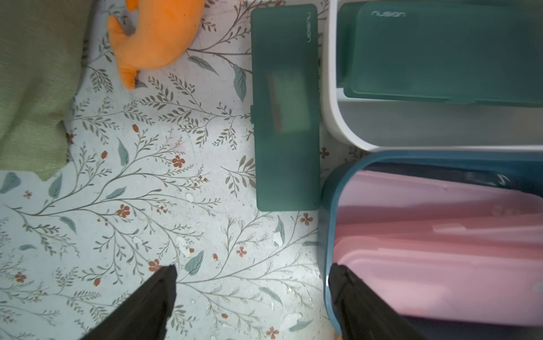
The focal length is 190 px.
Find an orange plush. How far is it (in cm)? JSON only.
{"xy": [168, 23], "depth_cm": 17.7}
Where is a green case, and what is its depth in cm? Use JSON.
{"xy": [283, 27], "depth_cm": 19.3}
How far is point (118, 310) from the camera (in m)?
0.066
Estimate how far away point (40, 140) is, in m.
0.201
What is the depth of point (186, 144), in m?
0.225
